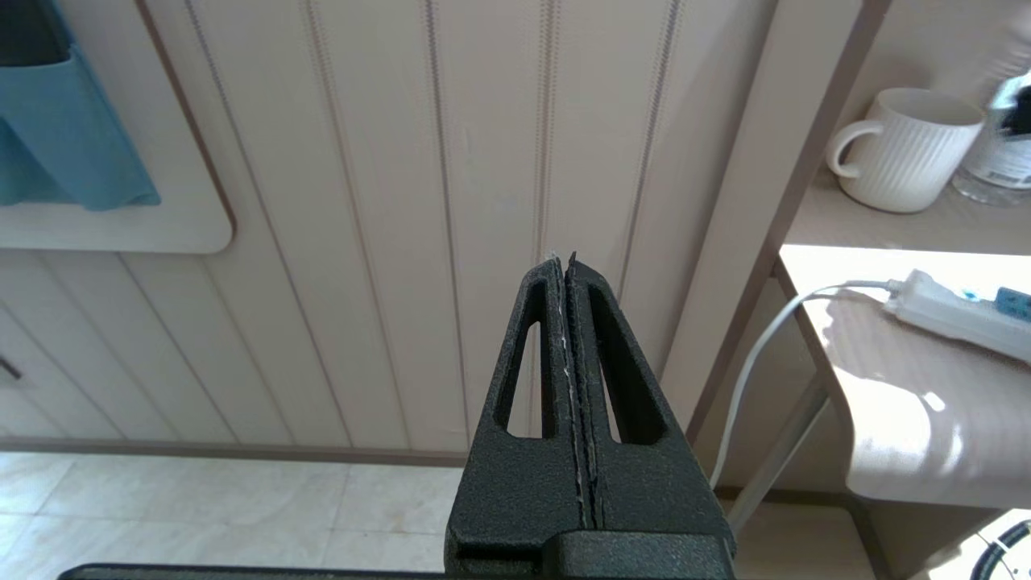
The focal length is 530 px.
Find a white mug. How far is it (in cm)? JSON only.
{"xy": [921, 126], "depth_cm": 49.6}
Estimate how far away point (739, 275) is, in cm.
51.3
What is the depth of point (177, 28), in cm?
47.5
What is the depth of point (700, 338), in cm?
63.4
